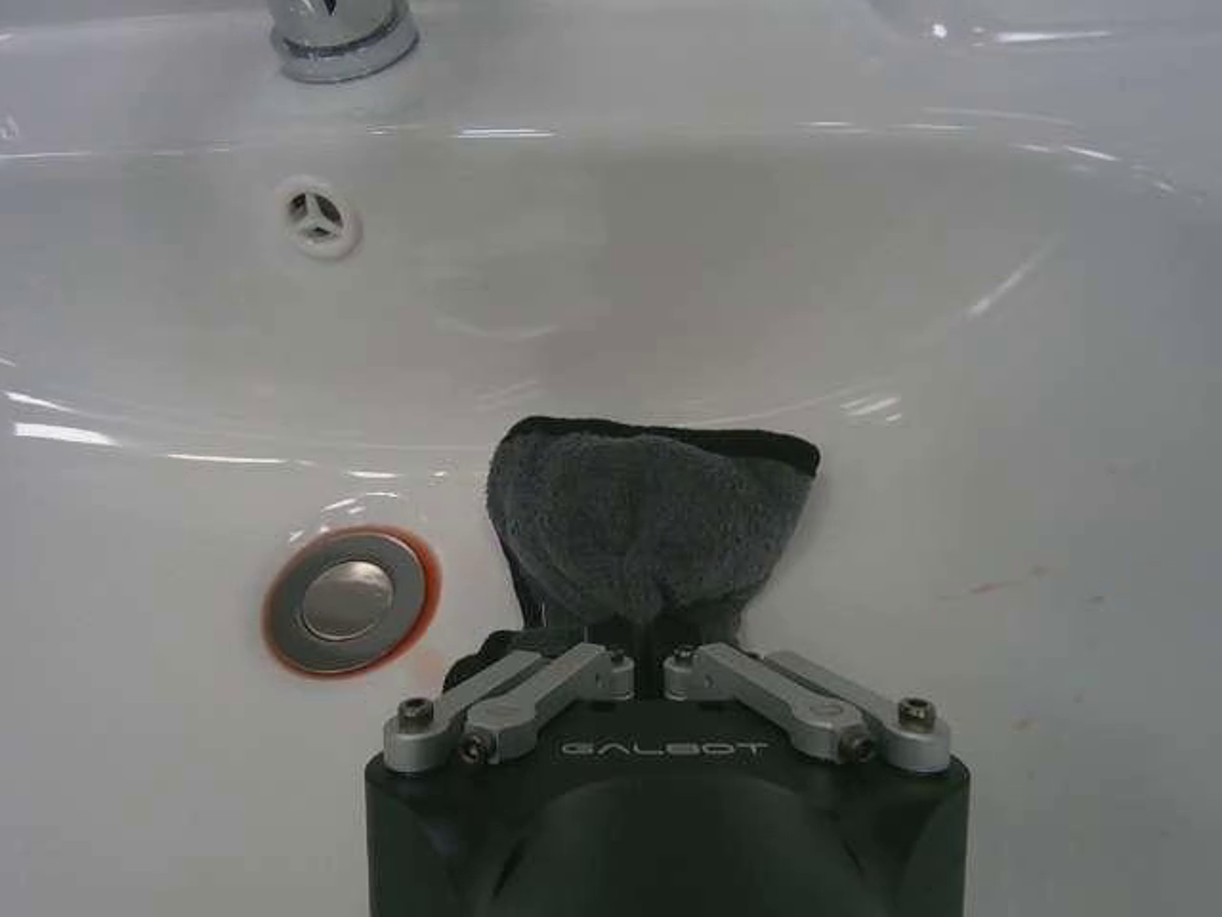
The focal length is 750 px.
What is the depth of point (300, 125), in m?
0.232
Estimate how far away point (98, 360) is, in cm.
28.8
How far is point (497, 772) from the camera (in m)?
0.112
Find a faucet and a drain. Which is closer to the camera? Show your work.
Faucet: at (329, 39), depth ~ 23.6 cm
Drain: at (350, 600), depth ~ 28.2 cm
Depths: 23.6 < 28.2
Closer: faucet
